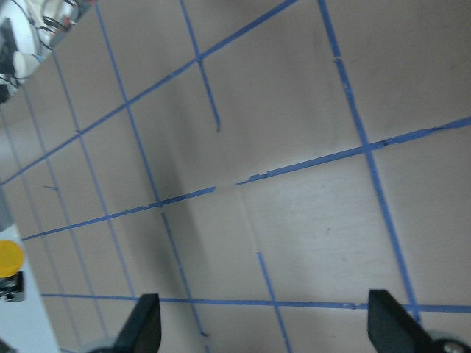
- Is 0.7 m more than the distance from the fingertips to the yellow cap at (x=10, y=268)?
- yes
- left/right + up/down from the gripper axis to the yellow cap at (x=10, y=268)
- left by 0.275 m, down by 0.075 m
